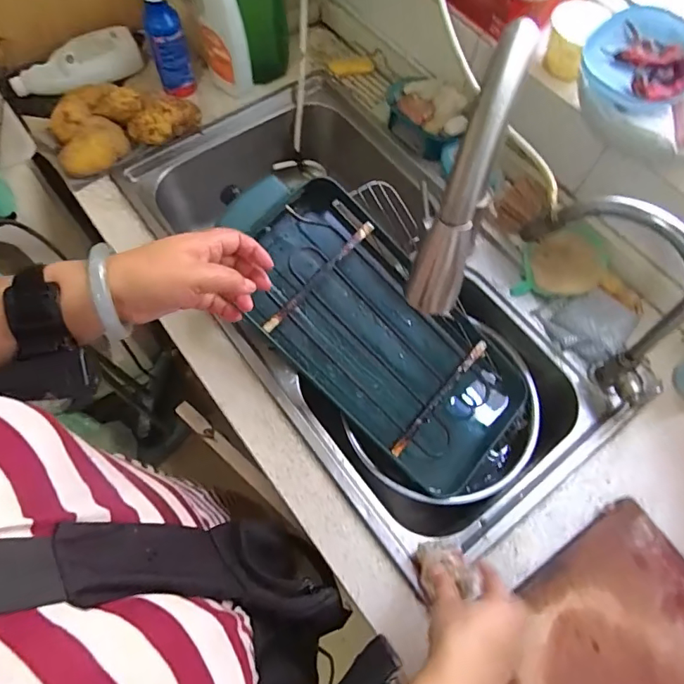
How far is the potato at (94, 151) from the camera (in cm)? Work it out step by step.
Endpoints: (65, 172), (120, 126)
True span ≈ 11.4 cm
Span in pixels = √((120 − 65)² + (172 − 126)²) = 72 px
Focal length ≈ 480 px
Depth = focal length × true span / span in pixels = 480 × 11.4 / 72 = 76.0 cm
